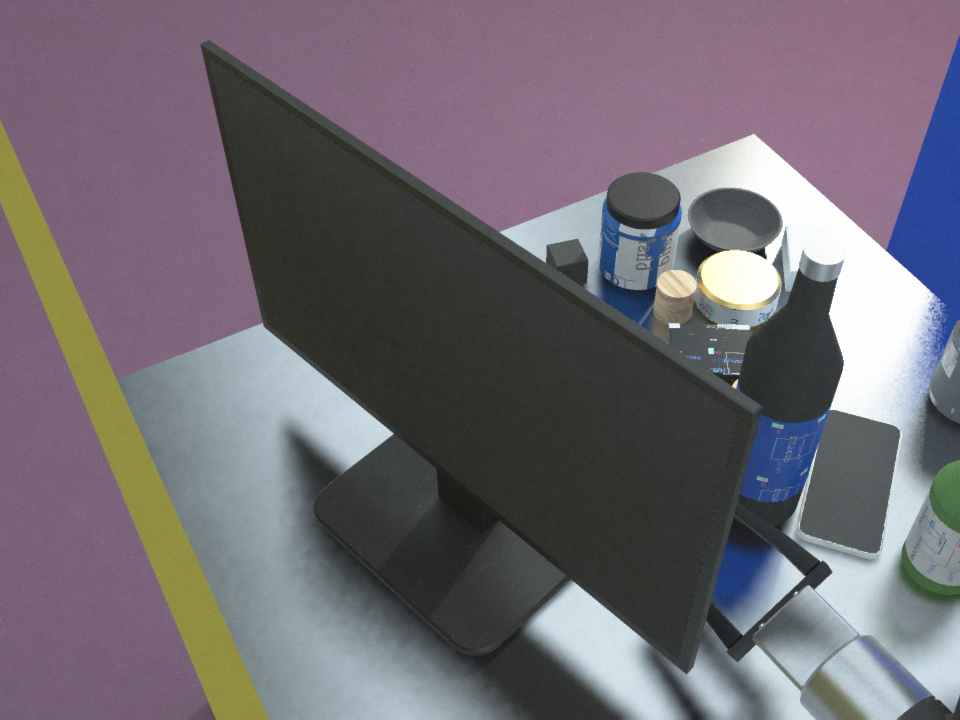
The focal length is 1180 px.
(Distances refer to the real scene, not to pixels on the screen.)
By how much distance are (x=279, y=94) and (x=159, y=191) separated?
5.519ft

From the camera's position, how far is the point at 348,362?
1.00m

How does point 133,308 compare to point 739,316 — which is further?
point 133,308

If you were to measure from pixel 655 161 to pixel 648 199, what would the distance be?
4.360 feet

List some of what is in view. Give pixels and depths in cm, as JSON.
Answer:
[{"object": "cube", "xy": [569, 260], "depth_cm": 121.4}, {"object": "bowl", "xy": [735, 220], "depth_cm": 129.5}]

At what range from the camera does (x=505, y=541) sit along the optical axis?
102.2 cm

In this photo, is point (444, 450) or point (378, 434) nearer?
point (444, 450)

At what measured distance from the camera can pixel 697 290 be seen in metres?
1.20

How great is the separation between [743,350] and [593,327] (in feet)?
1.56

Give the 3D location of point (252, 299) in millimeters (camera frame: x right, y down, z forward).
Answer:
(-428, -114, 2216)

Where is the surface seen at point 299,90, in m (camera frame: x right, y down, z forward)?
(-0.405, -0.604, 2.642)

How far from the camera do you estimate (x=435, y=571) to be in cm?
100.3

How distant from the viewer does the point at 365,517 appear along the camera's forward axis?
3.411 ft

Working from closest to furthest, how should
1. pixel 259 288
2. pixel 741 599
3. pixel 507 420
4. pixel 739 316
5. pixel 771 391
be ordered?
pixel 507 420
pixel 771 391
pixel 741 599
pixel 259 288
pixel 739 316

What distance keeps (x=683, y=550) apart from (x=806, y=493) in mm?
323

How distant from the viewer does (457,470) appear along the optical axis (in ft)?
3.16

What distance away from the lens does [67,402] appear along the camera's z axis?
205.8cm

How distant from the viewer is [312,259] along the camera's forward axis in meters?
0.94
